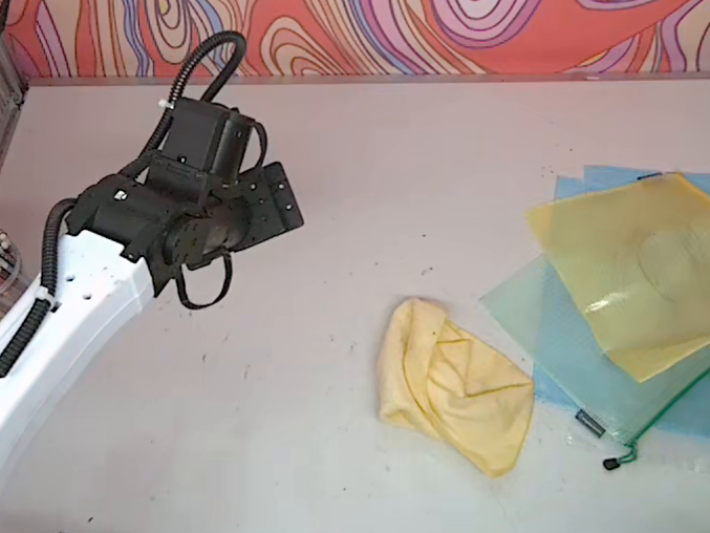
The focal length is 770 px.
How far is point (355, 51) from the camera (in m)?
1.235
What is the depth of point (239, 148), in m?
0.622
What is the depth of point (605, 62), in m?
1.258
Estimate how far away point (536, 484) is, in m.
0.850
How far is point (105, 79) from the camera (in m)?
1.261
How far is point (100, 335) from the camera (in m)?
0.502
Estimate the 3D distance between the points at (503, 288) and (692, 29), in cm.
54.4
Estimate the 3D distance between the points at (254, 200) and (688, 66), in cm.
88.2
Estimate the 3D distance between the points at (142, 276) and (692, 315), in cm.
69.6
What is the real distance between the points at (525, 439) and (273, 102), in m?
0.645
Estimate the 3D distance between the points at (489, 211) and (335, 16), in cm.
38.2
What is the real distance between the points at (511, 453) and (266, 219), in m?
0.406
